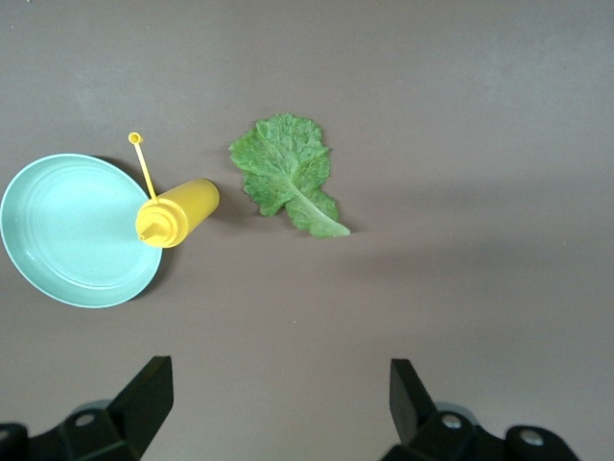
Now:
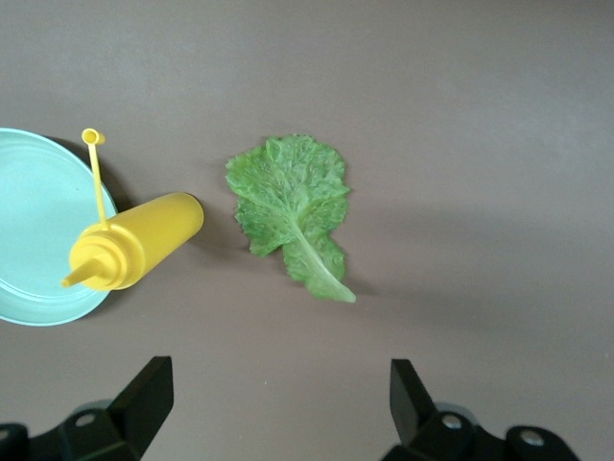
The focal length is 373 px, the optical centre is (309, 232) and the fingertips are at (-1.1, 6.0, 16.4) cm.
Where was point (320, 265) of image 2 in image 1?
[317, 211]
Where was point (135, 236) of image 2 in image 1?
[178, 205]
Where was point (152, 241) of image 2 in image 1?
[188, 209]
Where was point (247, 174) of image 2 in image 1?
[247, 152]
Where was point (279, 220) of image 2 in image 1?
[278, 184]
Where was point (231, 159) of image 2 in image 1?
[232, 143]
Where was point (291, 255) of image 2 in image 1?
[293, 210]
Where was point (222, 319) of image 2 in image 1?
[249, 275]
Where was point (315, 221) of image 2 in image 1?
[306, 179]
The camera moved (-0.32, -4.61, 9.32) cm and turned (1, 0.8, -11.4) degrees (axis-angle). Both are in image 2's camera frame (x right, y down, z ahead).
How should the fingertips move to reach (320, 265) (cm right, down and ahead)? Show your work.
Same point in image 1: (317, 211)
Lens distortion: small
With the camera's turn undone = (317, 211) rotated by (-1, -0.8, 11.4) degrees = (315, 219)
Disparity in y = 219 - 265 = -46 px
Pixels from centre = 219 - 232 = -13 px
Depth = (focal length * move down - pixels from centre * move ahead) / disparity = (373 * (-4.61) - (-13) * 9.32) / (-46) = (-1719.53 - (-121.16)) / (-46) = -1598.37 / (-46) = 34.7 cm
Right of the camera = (x - centre x) * depth / focal length = (320 - 309) * 34.7 / 373 = 1.0 cm
Down from the camera = (y - centre y) * depth / focal length = (265 - 232) * 34.7 / 373 = 3.1 cm
Offset = (right, down, depth) - fingertips = (1.0, 3.1, 34.7) - (-1.1, 6.0, 16.4) = (2.1, -2.9, 18.3) cm
Between the fingers? no
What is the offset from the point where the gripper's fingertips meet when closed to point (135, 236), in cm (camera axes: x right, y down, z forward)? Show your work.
Same point in image 1: (178, 205)
Lens distortion: small
With the camera's turn undone = (178, 205) rotated by (-1, -0.8, 11.4) degrees = (180, 185)
Disparity in y = 185 - 236 = -51 px
Pixels from centre = 185 - 232 = -47 px
Depth = (focal length * move down - pixels from centre * move ahead) / disparity = (373 * (-4.61) - (-47) * 9.32) / (-51) = (-1719.53 - (-438.04)) / (-51) = -1281.49 / (-51) = 25.1 cm
Right of the camera = (x - centre x) * depth / focal length = (135 - 309) * 25.1 / 373 = -11.7 cm
Down from the camera = (y - centre y) * depth / focal length = (236 - 232) * 25.1 / 373 = 0.3 cm
Offset = (right, down, depth) - fingertips = (-11.7, 0.3, 25.1) - (-1.1, 6.0, 16.4) = (-10.6, -5.7, 8.7) cm
Between the fingers? no
